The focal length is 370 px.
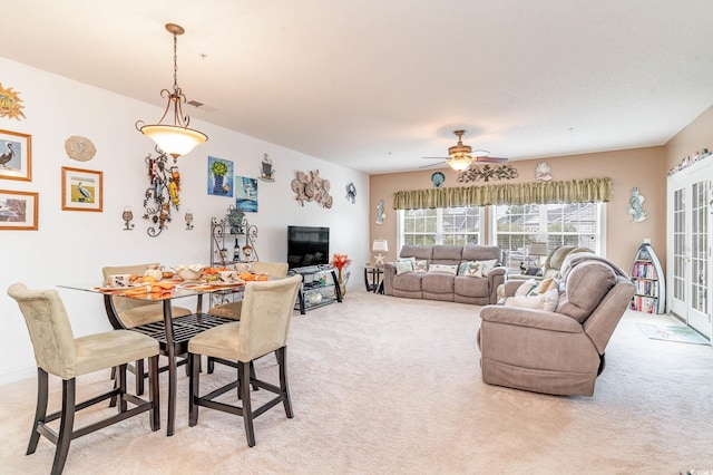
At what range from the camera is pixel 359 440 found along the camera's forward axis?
7.06 ft

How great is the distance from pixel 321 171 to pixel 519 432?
5488 mm

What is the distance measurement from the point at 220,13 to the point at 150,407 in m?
2.49

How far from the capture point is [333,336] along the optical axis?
431 cm

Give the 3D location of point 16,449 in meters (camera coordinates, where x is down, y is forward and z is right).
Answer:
(1.18, 2.05, -1.90)

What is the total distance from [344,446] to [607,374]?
249 centimetres

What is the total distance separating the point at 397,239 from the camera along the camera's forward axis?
27.1 ft

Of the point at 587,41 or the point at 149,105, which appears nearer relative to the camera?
the point at 587,41

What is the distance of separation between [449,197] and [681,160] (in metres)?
3.58

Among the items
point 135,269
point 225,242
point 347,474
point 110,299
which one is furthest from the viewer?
point 225,242

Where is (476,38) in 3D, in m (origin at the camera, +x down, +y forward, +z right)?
(-1.44, 2.65, 0.86)

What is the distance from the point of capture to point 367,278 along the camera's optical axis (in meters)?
7.71

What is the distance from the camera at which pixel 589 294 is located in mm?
2729

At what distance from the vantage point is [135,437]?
7.16 ft

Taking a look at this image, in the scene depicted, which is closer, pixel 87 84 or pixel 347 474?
pixel 347 474

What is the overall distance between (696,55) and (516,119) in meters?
1.76

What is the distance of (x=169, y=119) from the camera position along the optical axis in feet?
13.9

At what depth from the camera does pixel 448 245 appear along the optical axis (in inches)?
290

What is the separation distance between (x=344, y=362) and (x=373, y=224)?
5.33 m

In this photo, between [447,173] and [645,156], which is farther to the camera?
[447,173]

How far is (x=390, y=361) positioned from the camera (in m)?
3.48

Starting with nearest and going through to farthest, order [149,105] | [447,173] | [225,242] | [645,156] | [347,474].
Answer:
1. [347,474]
2. [149,105]
3. [225,242]
4. [645,156]
5. [447,173]

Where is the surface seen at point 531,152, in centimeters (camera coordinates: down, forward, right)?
(-145, 625, 299)
